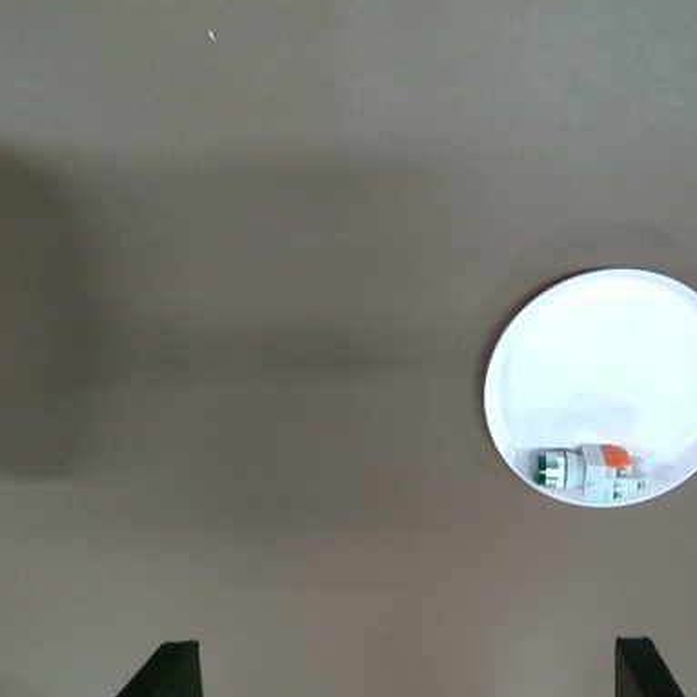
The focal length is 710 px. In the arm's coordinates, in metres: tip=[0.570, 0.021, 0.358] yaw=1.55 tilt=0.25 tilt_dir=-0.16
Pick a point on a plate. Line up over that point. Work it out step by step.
Plate: at (619, 357)
Spot straight below the gripper: (452, 297)
Gap right in the picture: about 0.123 m
Gap up in the picture: about -0.045 m
Picture right, in the arm's axes = (cos(yaw), sin(yaw)) = (cos(1.55), sin(1.55)) = (0.021, 1.000)
Picture up, in the arm's axes = (-sin(yaw), cos(yaw)) = (-1.000, 0.021)
Move = gap right * picture right + gap up * picture up = 0.123 * (0.021, 1.000) + (-0.045) * (-1.000, 0.021) = (0.048, 0.122) m
New position = tip + move = (0.570, 0.021) + (0.048, 0.122) = (0.618, 0.143) m
Distance to move = sqrt(0.048^2 + 0.122^2) = 0.131 m
Lined up to begin with (within 0.02 m)? 0.131 >= 0.02, so no
